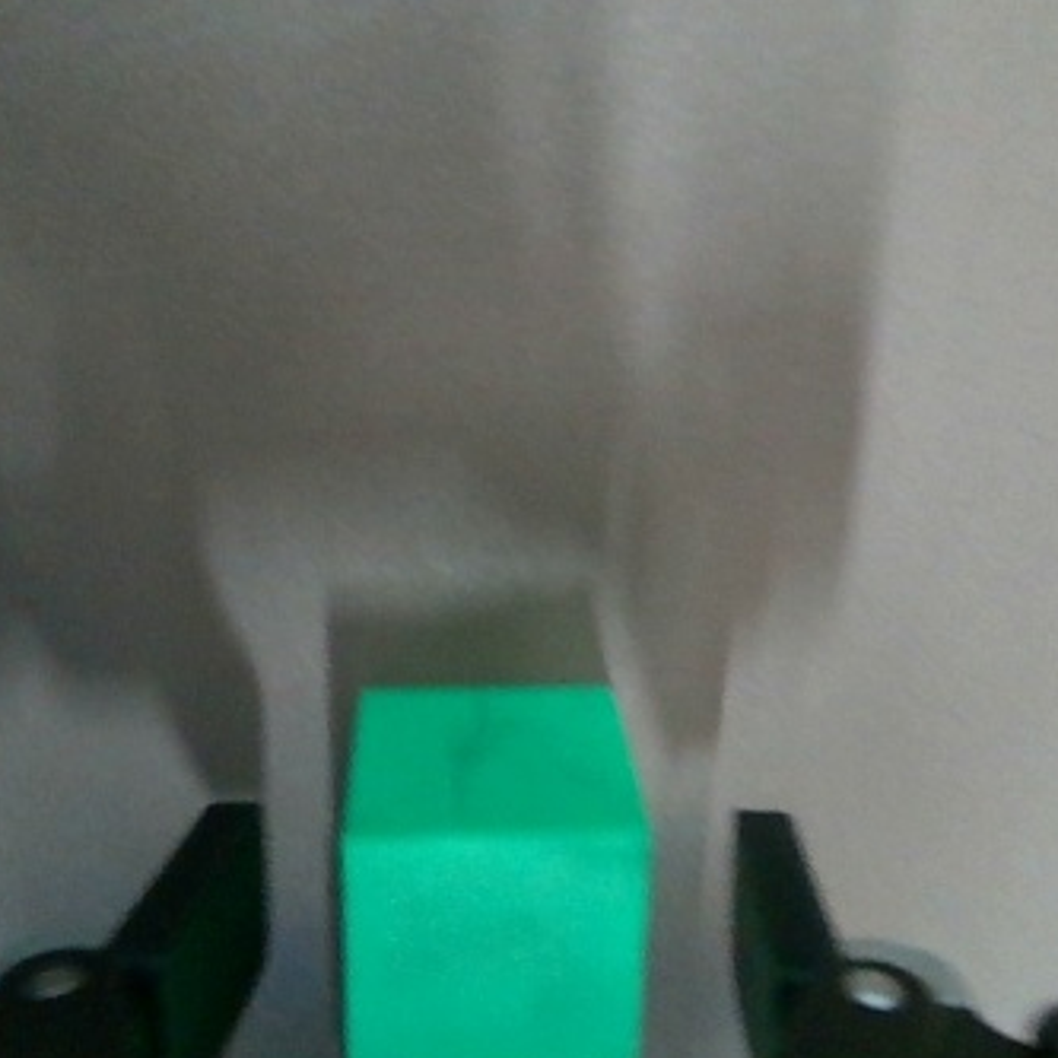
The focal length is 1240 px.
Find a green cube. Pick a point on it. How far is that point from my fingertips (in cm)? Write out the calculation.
Where the fingertips would meet: at (497, 920), depth ≈ 16.4 cm
Green cube: at (497, 824), depth ≈ 13.3 cm
Ahead = object depth - fingertip depth = 13.3 - 16.4 = -3.1 cm
Right of the fingertips ≈ 0.2 cm
Down from the fingertips ≈ -2.2 cm
Distance = √(ahead² + right² + down²) = √((-3.1)² + 0.2² + (-2.2)²) = 3.8 cm
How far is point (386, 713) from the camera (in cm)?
15.9
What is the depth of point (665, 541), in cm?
16.6
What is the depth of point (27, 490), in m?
0.156
